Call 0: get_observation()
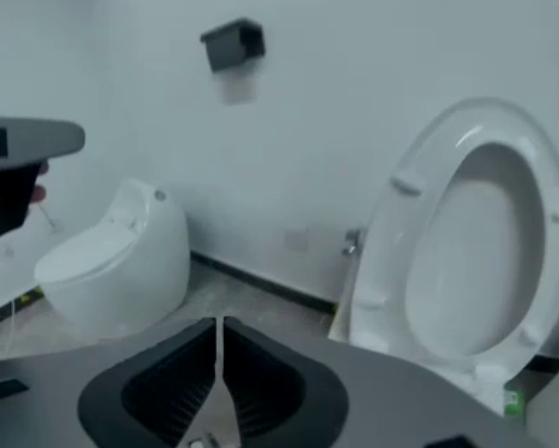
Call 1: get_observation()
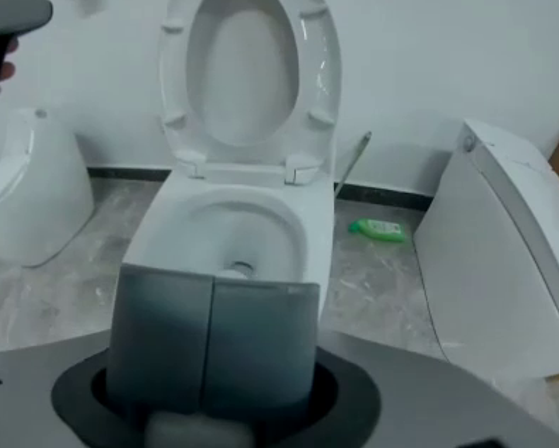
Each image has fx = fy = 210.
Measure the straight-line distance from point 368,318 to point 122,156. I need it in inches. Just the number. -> 51.9
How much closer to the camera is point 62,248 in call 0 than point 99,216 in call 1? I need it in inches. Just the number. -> 11.4
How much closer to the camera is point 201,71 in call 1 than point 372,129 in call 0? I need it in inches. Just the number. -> 8.6
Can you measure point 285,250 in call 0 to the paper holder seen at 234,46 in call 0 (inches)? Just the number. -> 29.3
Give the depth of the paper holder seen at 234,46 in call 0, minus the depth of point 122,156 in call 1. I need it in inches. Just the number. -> -15.8
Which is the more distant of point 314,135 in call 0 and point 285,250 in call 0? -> point 285,250 in call 0
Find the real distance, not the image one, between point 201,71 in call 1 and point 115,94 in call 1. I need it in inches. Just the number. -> 26.2
